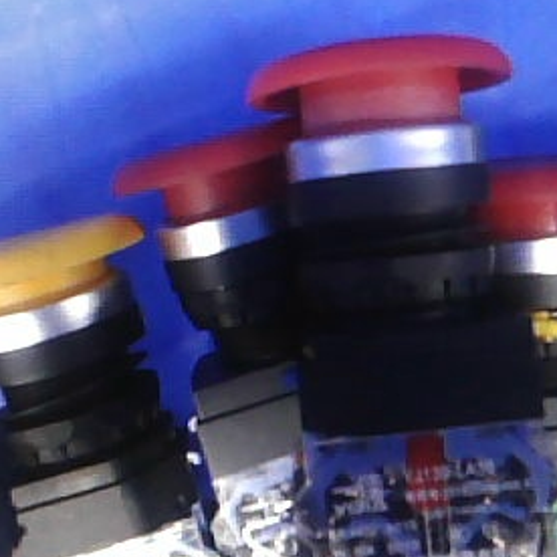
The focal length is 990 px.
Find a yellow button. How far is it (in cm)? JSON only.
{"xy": [25, 271], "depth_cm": 14.8}
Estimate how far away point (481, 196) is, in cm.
13.5
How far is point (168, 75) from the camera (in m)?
0.179
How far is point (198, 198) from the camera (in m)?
0.153
